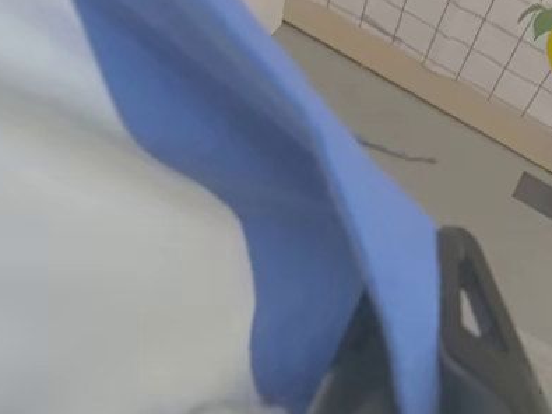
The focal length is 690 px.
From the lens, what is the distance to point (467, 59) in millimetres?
796

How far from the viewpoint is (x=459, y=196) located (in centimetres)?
82.3

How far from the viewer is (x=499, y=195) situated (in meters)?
0.827

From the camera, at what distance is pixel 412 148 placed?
2.803 feet

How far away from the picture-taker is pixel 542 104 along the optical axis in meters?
0.773

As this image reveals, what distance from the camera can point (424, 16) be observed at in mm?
786
